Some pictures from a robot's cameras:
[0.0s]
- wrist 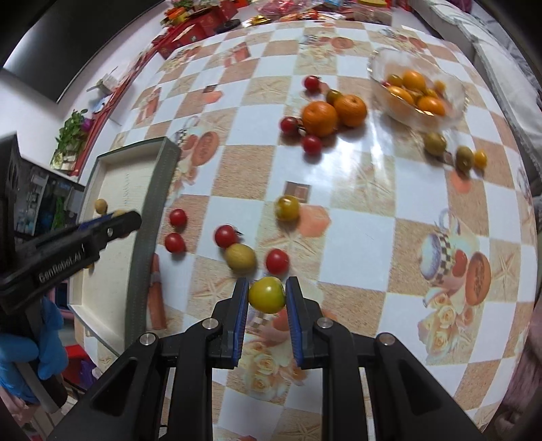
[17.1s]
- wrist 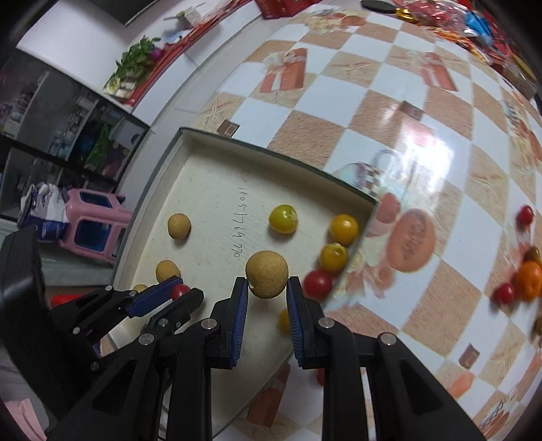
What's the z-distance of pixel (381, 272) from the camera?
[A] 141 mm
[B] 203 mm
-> [A]
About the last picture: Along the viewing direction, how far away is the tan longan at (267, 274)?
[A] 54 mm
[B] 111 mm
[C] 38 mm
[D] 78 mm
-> [B]
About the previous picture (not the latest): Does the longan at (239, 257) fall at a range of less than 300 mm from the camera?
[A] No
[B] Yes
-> [B]
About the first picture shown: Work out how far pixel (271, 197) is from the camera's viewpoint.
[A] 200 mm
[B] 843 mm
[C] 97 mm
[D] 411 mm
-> [A]
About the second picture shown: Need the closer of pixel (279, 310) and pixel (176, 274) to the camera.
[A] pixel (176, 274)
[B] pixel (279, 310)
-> [B]
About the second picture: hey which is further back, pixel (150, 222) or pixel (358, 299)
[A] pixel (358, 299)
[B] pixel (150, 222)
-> [B]
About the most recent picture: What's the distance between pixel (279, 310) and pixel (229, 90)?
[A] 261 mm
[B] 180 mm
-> [A]
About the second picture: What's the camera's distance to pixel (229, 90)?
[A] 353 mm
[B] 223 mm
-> [B]
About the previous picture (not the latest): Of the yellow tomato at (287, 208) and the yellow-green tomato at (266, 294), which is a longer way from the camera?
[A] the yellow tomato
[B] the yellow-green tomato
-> [A]
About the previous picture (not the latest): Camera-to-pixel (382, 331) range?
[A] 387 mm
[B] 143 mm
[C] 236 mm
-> [B]
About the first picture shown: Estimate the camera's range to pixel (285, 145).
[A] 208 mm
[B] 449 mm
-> [A]
